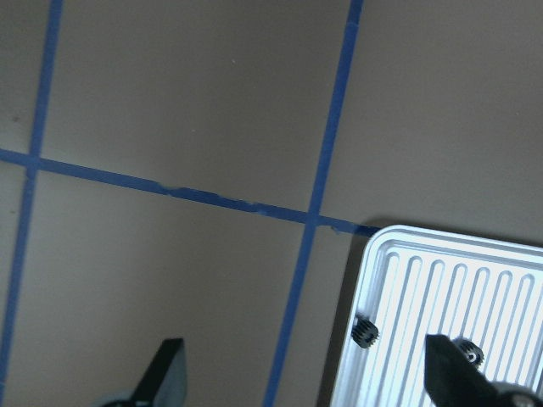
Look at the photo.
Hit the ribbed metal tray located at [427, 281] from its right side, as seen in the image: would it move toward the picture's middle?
yes
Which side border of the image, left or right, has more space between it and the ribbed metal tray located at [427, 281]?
left
